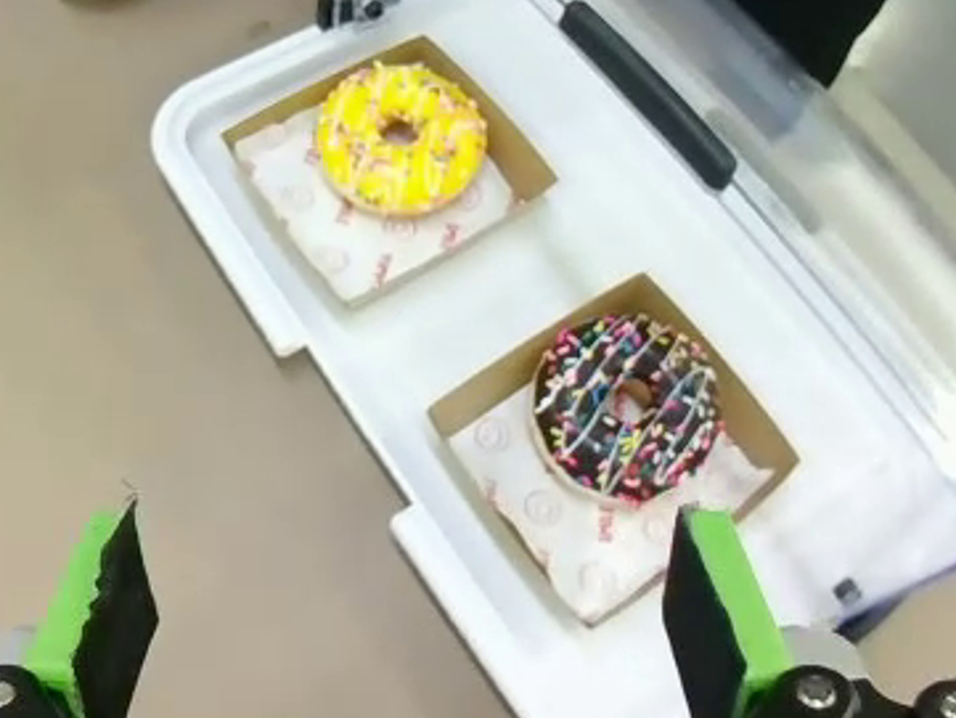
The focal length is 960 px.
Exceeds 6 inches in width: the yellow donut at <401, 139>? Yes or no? no
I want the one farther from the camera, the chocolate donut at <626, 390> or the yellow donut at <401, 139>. The yellow donut is deeper.
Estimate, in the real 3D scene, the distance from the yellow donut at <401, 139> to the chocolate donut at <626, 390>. roughly 191 millimetres
